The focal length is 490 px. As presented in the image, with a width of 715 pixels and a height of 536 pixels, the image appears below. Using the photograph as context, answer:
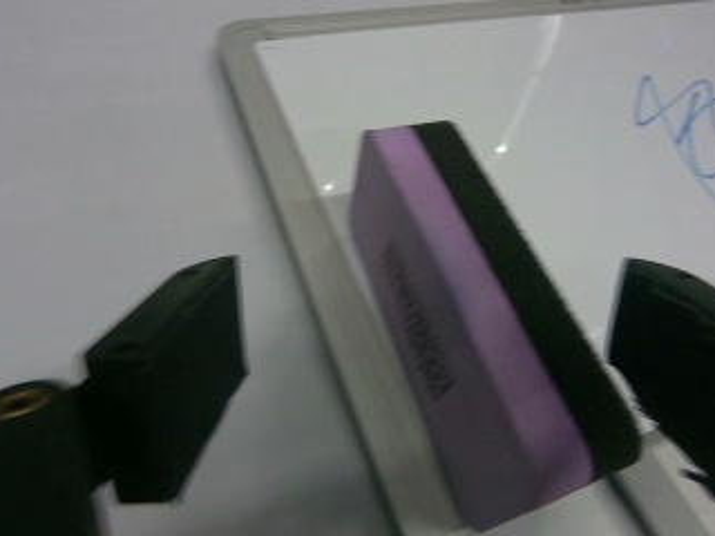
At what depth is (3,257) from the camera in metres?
0.175

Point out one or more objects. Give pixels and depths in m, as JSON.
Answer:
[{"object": "eraser", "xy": [479, 336], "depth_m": 0.110}]

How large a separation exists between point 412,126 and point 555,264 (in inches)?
3.32

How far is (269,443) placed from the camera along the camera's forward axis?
14.7cm

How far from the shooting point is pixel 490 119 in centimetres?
23.2

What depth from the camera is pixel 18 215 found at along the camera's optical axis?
185 mm

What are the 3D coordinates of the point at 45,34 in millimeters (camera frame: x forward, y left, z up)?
(247, 154, 116)

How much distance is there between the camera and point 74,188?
0.637 ft

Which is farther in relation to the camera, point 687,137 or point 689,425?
point 687,137

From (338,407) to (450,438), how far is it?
39 mm

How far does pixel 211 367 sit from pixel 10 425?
0.096ft

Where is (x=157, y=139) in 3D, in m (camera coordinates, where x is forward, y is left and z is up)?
(0.212, 0.086, 0.055)

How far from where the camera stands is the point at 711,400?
0.071 metres

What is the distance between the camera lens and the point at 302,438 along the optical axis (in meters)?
0.148

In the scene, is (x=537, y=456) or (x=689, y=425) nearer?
(x=689, y=425)

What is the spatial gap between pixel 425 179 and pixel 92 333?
0.388 feet

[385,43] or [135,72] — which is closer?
[135,72]

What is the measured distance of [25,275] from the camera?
172mm
